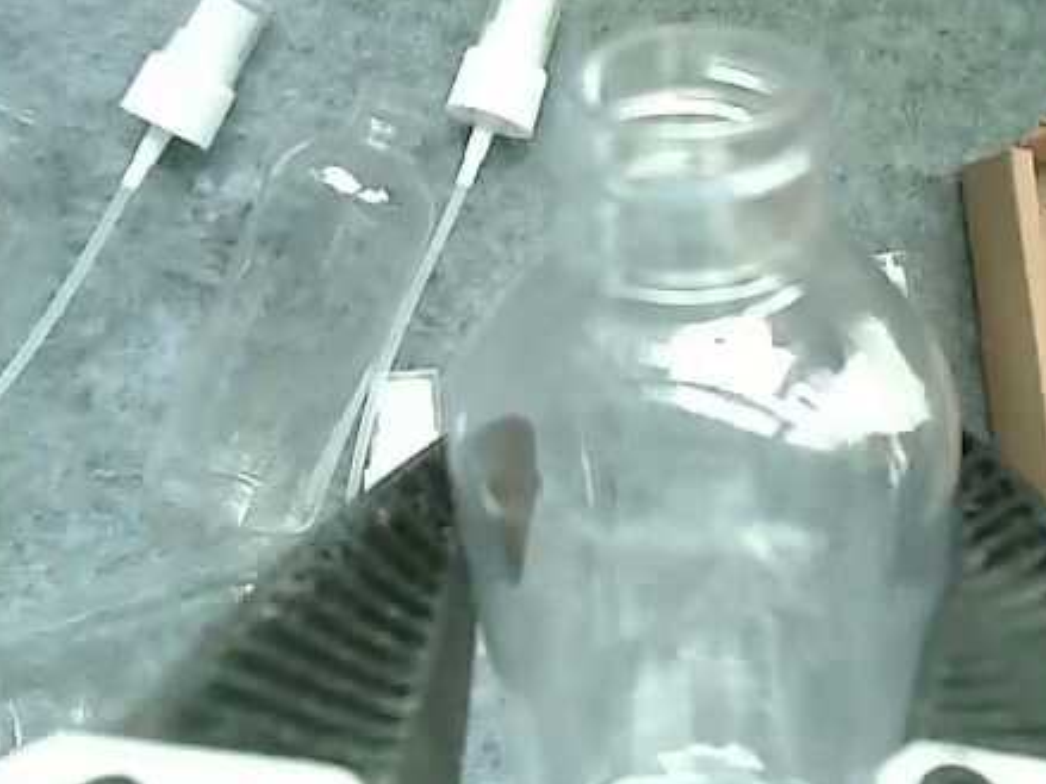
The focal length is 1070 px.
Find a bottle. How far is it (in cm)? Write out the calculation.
Position in the image: (337, 227)
Edge pixels: (219, 525), (378, 113)
Apparent span = sqrt((378 - 219)^2 + (525 - 113)^2) = 442 px
True span: about 11.5 cm
Depth = focal length * true span / apparent span = 1070 * 11.5 / 442 = 27.8 cm
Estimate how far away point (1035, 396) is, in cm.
25.4
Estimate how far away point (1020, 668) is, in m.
0.088
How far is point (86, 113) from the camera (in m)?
0.281
